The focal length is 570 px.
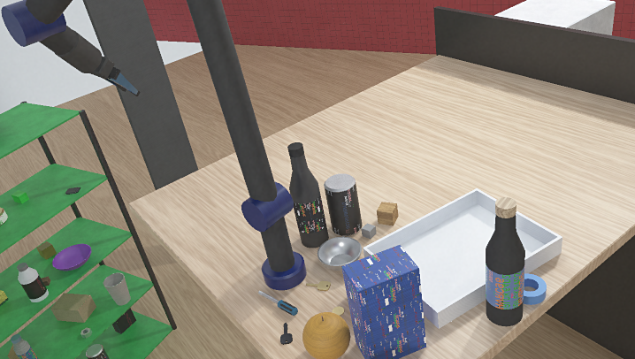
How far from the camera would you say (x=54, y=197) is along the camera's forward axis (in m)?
1.916

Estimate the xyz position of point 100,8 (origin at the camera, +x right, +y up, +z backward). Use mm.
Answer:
(-806, 635, -2127)

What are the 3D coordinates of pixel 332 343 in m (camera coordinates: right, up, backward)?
(0.023, -0.260, -0.901)

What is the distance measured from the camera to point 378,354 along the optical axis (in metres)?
0.898

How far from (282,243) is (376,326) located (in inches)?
10.75

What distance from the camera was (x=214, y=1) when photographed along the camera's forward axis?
0.847 meters

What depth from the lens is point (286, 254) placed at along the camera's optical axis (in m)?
1.081

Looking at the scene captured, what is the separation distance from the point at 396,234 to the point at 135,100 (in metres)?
1.554

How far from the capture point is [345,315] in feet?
3.352

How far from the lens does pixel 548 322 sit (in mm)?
2080

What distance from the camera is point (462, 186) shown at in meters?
1.297

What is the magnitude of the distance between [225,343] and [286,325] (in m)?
1.335

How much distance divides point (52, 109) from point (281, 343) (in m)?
1.336

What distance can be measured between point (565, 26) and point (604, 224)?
41.08 inches

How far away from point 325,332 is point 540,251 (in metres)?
0.425

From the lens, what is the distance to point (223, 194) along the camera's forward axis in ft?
4.722

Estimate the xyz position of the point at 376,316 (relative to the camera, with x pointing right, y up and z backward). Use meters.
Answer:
(0.089, -0.208, -0.857)

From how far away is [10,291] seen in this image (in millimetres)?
1938
